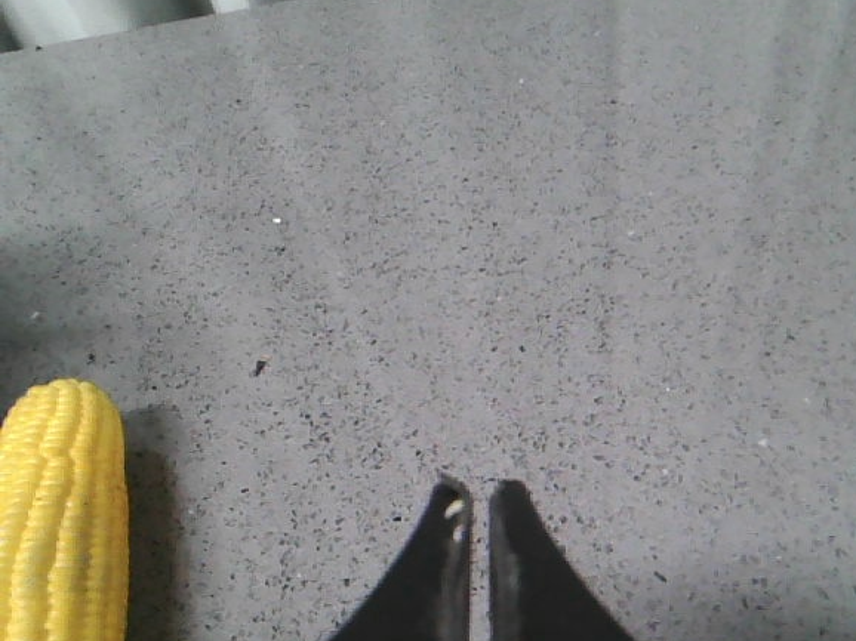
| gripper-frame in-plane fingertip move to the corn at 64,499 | left: 125 millimetres, down: 53 millimetres |
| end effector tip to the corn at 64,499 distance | 164 millimetres |
